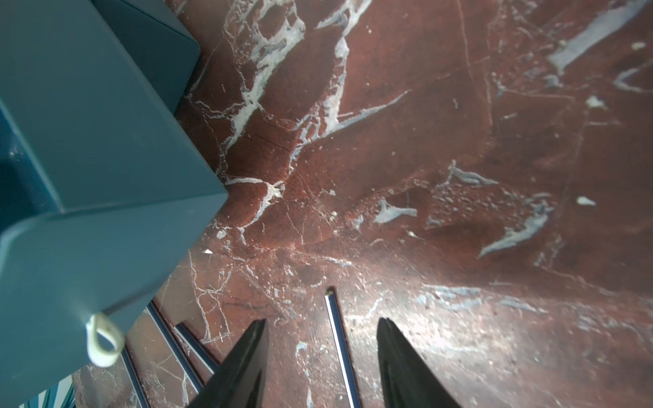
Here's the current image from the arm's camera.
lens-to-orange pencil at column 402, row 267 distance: Not in this picture
